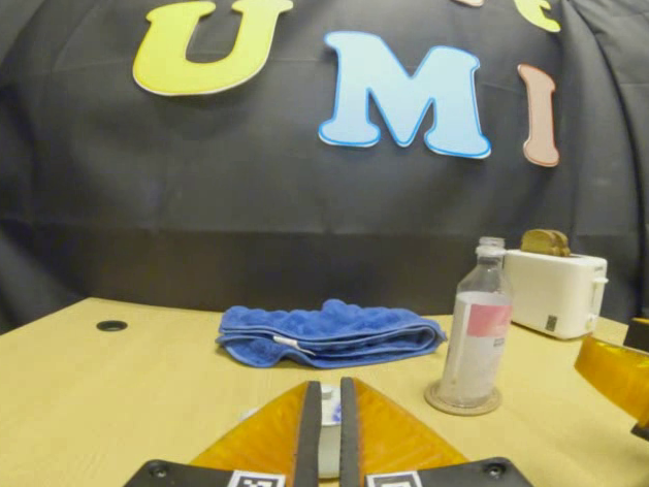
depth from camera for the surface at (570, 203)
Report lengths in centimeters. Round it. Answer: Roughly 68 cm from the viewpoint.
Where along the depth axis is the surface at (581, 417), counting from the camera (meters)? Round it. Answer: The camera is 0.23 m from the surface at (581, 417).
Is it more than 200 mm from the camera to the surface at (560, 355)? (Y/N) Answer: Y
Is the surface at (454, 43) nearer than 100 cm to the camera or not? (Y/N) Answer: Y
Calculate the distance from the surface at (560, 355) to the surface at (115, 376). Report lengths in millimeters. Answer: ~649 mm
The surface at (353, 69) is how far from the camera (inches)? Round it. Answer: Close to 24 in.
